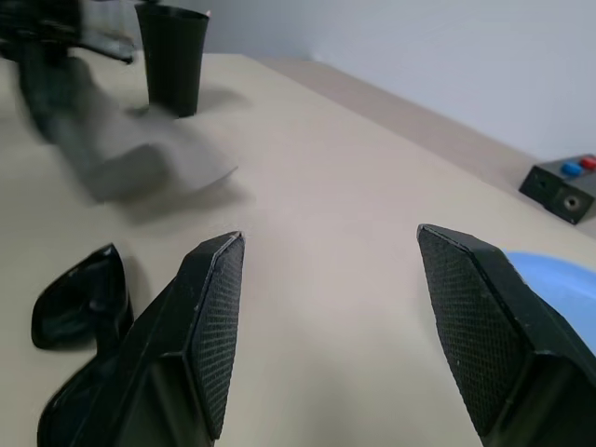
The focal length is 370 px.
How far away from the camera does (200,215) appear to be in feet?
1.002

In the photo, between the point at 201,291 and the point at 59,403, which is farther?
the point at 59,403

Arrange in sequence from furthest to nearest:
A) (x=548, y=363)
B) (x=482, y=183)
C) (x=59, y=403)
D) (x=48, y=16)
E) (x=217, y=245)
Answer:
(x=482, y=183), (x=48, y=16), (x=59, y=403), (x=217, y=245), (x=548, y=363)

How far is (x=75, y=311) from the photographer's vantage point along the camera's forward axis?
0.198 metres

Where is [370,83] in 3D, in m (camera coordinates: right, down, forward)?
(0.162, -0.294, 0.770)

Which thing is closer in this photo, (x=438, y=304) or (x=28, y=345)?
(x=438, y=304)

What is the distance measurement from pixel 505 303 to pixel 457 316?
0.051ft

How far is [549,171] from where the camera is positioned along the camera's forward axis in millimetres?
431

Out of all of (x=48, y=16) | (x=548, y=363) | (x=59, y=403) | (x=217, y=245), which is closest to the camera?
(x=548, y=363)

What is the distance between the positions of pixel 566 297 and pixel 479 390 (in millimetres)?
295

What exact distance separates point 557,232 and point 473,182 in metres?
0.114

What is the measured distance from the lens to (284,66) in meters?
0.833

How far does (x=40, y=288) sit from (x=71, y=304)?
0.132 feet

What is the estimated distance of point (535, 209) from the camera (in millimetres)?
448

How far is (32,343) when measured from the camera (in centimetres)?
19.4

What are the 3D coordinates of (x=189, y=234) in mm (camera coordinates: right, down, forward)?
(-80, 9, 284)

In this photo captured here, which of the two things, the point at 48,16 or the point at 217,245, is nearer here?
the point at 217,245

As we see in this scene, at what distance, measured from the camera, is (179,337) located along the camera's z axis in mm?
60

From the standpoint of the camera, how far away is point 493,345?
0.214ft

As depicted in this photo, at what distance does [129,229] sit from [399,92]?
2.013ft

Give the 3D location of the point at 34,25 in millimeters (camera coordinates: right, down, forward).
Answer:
(-172, -131, 242)

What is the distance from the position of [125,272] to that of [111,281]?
1.27 inches

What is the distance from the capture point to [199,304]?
0.066 meters
